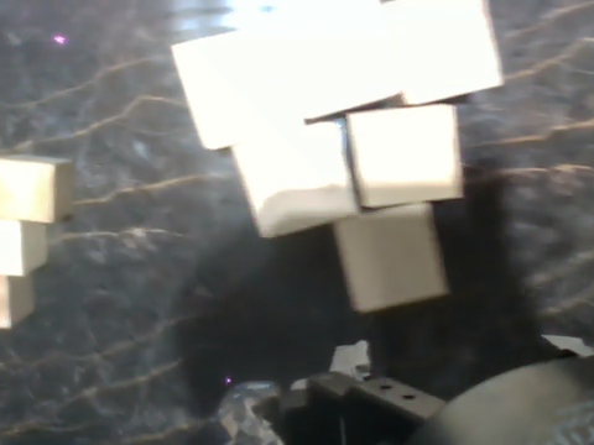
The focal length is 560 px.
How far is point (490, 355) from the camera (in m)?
0.357
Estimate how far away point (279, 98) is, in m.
0.272
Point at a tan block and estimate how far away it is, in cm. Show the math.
Pixel: (31, 187)
Edge pixels: (28, 220), (33, 156)
Size in the image = √((33 − 28)² + (220 − 156)²) = 64 px
Real size ≈ 3.3 cm
Depth = focal length × real size / size in the image = 560 × 3.3 / 64 = 28.9 cm
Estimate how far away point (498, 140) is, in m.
0.335
